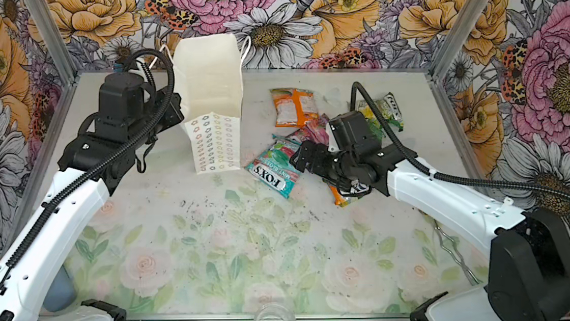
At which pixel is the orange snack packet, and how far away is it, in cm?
(293, 106), 110.8 cm
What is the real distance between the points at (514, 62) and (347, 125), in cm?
55.6
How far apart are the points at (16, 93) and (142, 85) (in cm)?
58.5
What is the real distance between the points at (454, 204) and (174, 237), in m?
0.604
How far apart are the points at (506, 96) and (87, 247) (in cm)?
107.8
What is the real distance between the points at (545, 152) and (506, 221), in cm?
51.7
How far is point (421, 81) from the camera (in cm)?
123.6
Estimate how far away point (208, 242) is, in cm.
89.2
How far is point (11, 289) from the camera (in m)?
0.408
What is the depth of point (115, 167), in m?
0.526
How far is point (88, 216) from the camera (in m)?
0.503
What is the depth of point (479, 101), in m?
1.082
